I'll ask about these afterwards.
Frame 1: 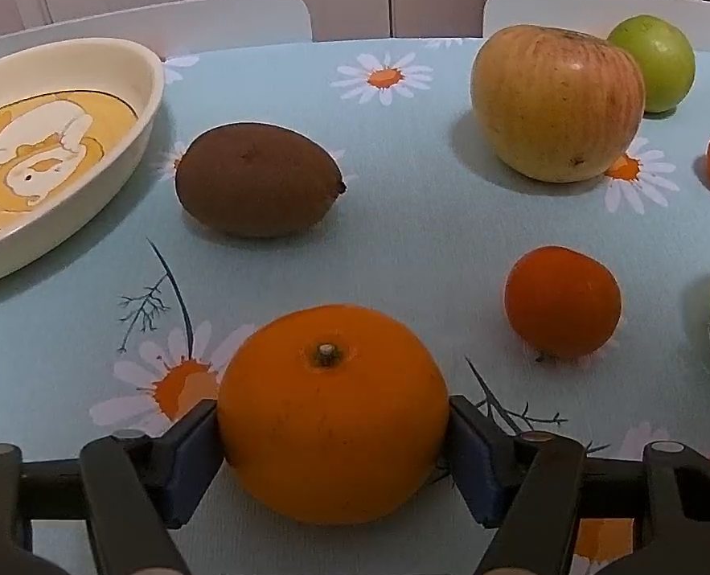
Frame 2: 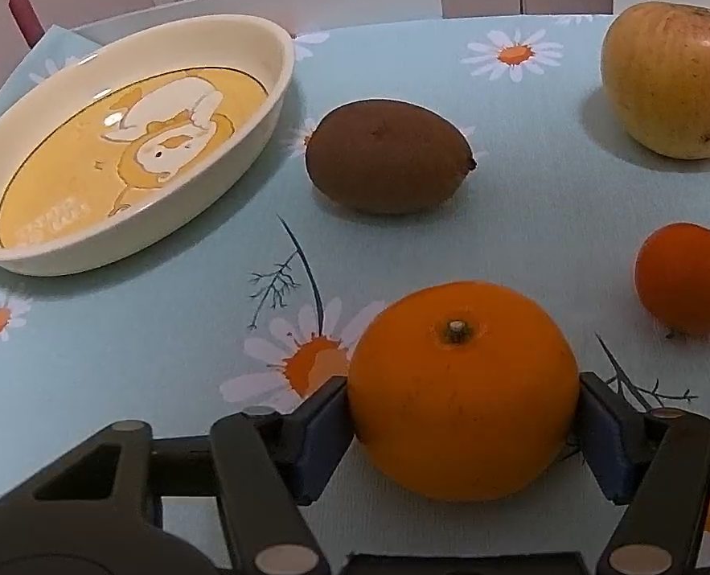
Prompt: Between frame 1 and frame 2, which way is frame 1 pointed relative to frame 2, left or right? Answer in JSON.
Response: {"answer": "right"}

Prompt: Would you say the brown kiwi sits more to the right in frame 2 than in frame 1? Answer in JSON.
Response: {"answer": "yes"}

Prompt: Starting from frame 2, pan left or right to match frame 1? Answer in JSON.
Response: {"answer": "right"}

